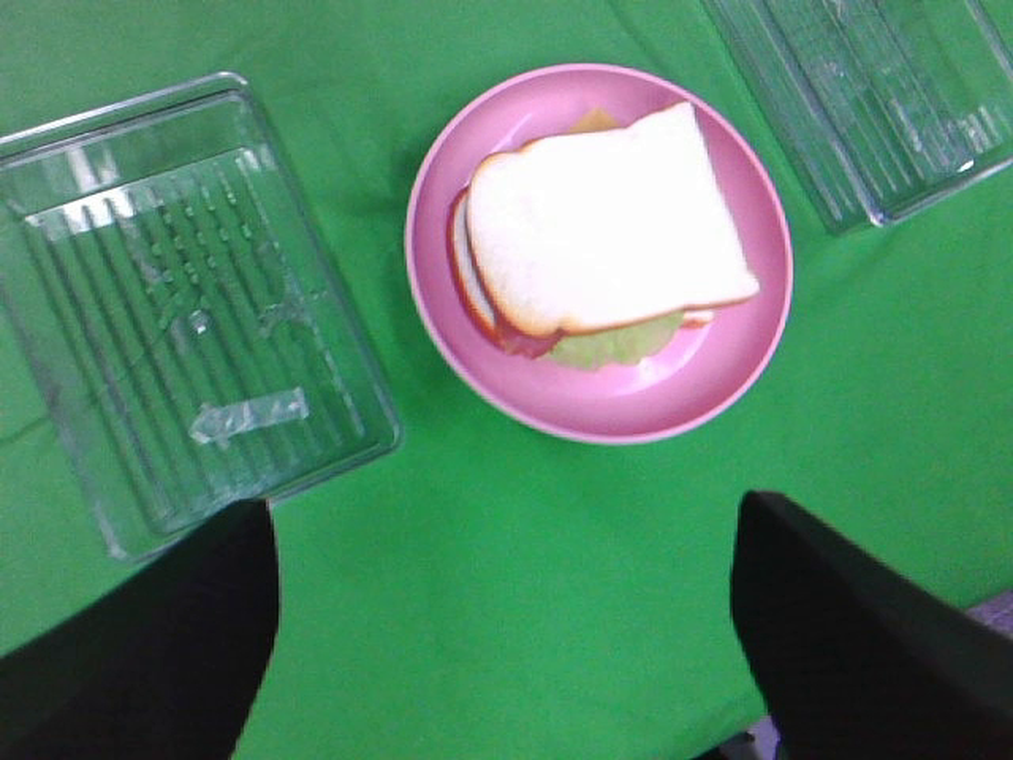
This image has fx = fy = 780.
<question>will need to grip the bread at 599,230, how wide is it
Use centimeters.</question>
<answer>13.0</answer>
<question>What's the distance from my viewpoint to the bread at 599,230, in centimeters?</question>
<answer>38.2</answer>
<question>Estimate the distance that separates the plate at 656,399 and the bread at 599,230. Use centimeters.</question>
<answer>10.1</answer>
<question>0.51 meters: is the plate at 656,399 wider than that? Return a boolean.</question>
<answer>False</answer>
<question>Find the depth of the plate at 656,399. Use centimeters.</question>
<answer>42.1</answer>
